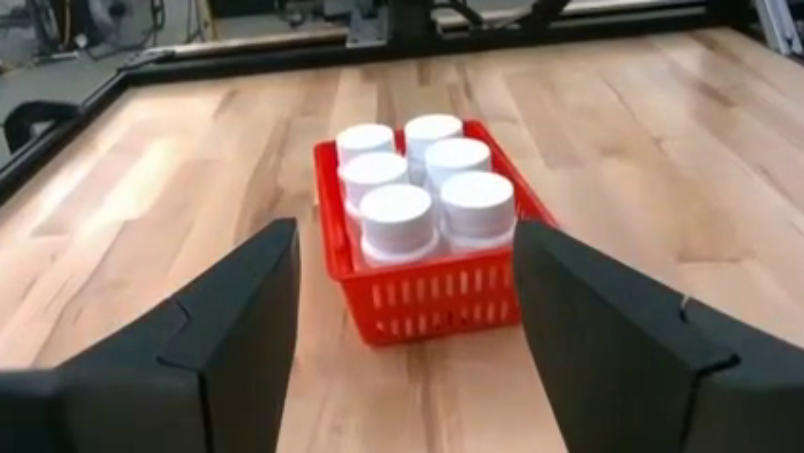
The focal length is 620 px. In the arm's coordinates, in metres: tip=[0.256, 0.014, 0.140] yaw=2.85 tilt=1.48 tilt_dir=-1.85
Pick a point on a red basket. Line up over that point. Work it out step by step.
Red basket: pixel (427, 287)
Going straight down, the gripper lands: below the picture
Gap right in the picture: about 0.013 m
Gap up in the picture: about 0.159 m
Picture right, in the arm's axes = (cos(yaw), sin(yaw)) = (cos(2.85), sin(2.85)) = (-0.958, 0.287)
Picture up, in the arm's axes = (-sin(yaw), cos(yaw)) = (-0.287, -0.958)
Move = gap right * picture right + gap up * picture up = 0.013 * (-0.958, 0.287) + 0.159 * (-0.287, -0.958) = (-0.058, -0.149) m
Target = tip + move = (0.256, 0.014) + (-0.058, -0.149) = (0.198, -0.135) m
Length of the move = sqrt((-0.058)^2 + (-0.149)^2) = 0.160 m
Lined up before moving (within 0.02 m)? 0.160 >= 0.02, so no
